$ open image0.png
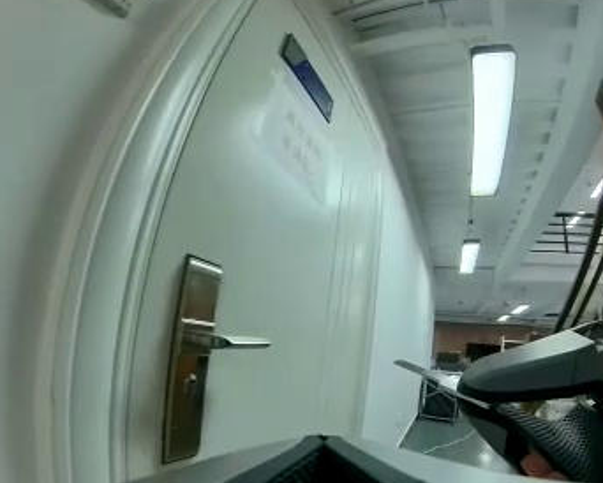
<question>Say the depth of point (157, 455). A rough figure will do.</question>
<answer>11 inches.</answer>
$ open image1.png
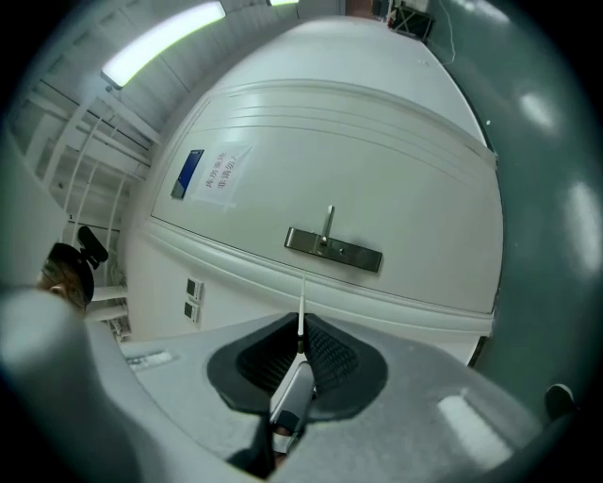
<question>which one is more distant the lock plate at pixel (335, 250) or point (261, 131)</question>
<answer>Point (261, 131).</answer>
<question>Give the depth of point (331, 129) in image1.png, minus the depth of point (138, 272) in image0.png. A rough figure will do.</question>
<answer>7 inches.</answer>
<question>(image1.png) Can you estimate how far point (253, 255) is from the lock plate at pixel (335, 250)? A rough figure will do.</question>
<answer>11 inches.</answer>
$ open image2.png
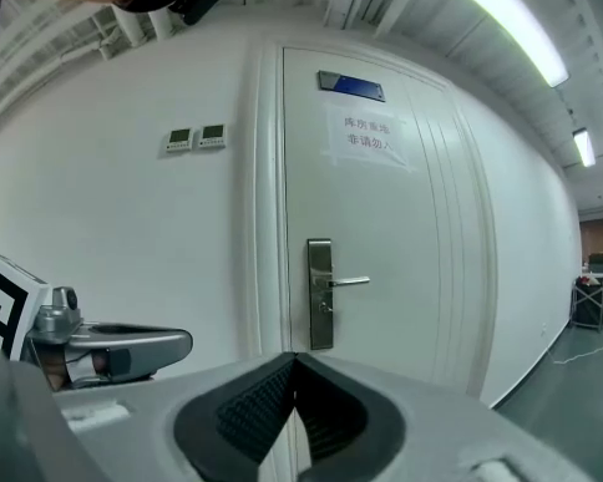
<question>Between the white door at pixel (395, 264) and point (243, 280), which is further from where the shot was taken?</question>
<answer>The white door at pixel (395, 264).</answer>
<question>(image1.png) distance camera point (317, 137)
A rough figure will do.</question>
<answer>20 inches.</answer>
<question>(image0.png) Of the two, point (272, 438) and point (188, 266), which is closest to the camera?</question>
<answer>Point (188, 266).</answer>
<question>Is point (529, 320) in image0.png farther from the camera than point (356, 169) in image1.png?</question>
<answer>Yep.</answer>
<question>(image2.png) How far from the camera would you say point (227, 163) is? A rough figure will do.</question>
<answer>20 inches.</answer>
